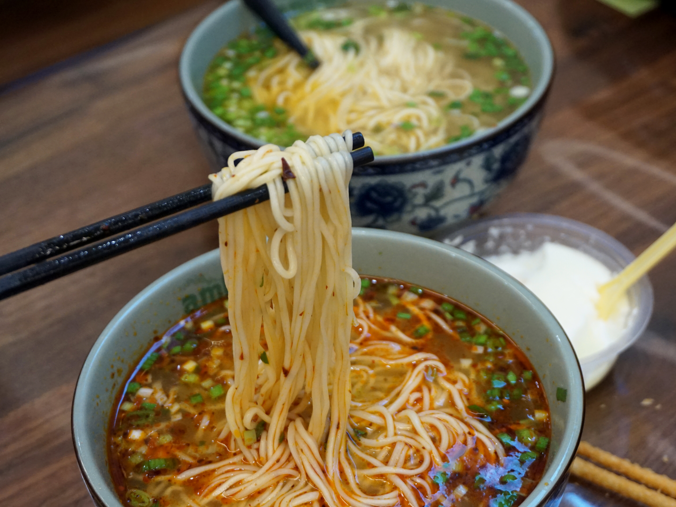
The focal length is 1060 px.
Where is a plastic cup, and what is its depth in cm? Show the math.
Location: (574, 238)
Edges: (496, 216), (644, 330)
Size in the image = √((644 - 496)² + (330 - 216)²) = 187 px
True size ≈ 8.9 cm
Depth = focal length · true size / size in the image = 1060 · 8.9 / 187 = 50.4 cm
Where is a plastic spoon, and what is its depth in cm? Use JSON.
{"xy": [666, 241], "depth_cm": 46.5}
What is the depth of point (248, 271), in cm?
37.4
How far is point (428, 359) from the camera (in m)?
0.425
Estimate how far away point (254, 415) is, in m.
0.398
